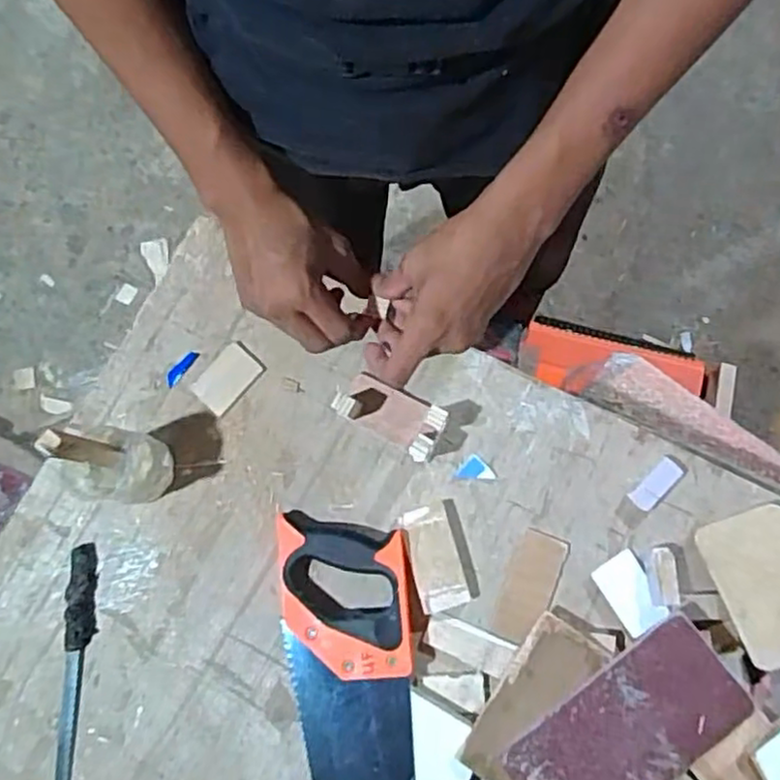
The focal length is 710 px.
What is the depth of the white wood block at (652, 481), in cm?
64.7
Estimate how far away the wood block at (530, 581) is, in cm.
64.2
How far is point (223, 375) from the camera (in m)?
0.696
